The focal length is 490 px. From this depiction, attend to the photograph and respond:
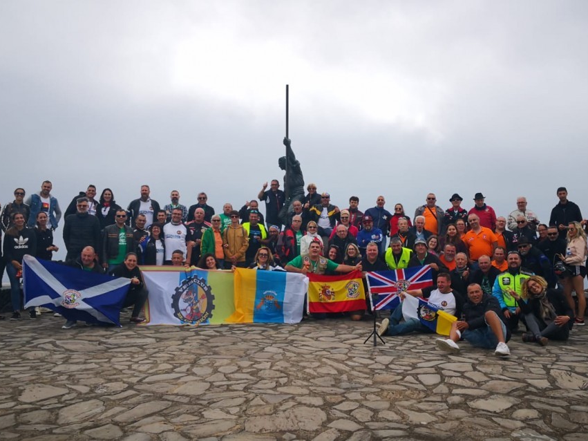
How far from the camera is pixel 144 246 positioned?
11.1 meters

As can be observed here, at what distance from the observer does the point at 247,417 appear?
15.0 feet

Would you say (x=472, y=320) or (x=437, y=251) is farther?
(x=437, y=251)

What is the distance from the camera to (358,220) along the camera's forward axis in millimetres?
12140

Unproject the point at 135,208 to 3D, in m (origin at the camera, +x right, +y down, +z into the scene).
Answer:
(-3.81, -0.29, 12.10)

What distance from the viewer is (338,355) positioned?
6.94 metres

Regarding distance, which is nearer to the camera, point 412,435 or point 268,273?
point 412,435

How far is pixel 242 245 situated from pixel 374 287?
10.5 ft

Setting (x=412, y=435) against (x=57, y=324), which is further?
(x=57, y=324)

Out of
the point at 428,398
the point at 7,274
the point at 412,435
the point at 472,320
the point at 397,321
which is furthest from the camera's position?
the point at 7,274

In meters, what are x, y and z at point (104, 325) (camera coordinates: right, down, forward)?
(-3.60, 2.01, 9.57)

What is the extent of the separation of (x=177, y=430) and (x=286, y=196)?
390 inches

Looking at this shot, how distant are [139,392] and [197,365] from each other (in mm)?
1166

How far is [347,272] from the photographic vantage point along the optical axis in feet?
34.3

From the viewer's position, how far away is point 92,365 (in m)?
6.61

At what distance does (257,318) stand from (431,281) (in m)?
3.59

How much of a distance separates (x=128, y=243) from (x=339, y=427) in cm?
760

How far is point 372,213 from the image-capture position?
1228cm

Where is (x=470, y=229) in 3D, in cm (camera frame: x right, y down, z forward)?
(390, 19, 1073)

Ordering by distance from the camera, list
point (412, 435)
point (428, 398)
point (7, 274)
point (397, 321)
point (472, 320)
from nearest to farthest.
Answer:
point (412, 435) → point (428, 398) → point (472, 320) → point (397, 321) → point (7, 274)

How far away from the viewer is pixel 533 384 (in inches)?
216

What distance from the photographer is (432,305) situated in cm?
860

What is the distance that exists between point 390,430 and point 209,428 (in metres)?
1.57
